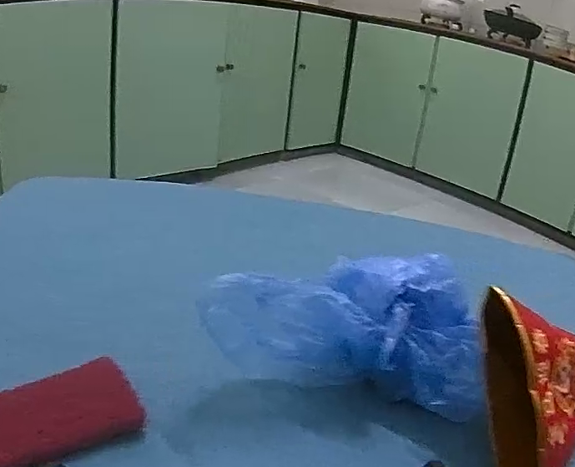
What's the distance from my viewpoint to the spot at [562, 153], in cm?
around 197.3 cm
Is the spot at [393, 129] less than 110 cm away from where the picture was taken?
nope
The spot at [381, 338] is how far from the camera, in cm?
around 22.0 cm
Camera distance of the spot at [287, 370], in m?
around 0.246 m
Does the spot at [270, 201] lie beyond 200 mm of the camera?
yep
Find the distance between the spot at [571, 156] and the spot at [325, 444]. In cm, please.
around 215.9 cm
